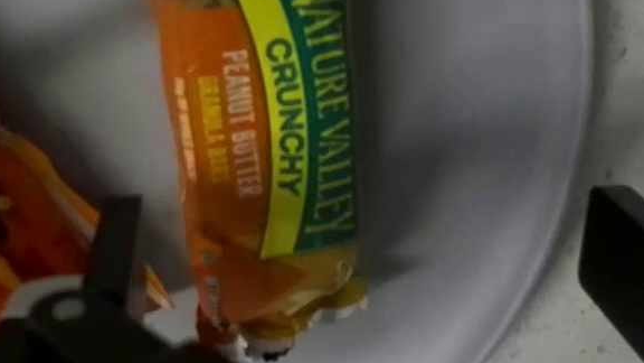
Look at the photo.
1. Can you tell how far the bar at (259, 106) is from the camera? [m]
around 0.177 meters
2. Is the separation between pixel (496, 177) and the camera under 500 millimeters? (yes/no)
yes
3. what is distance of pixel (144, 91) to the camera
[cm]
around 19.4 centimeters
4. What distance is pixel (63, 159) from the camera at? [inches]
around 7.8 inches
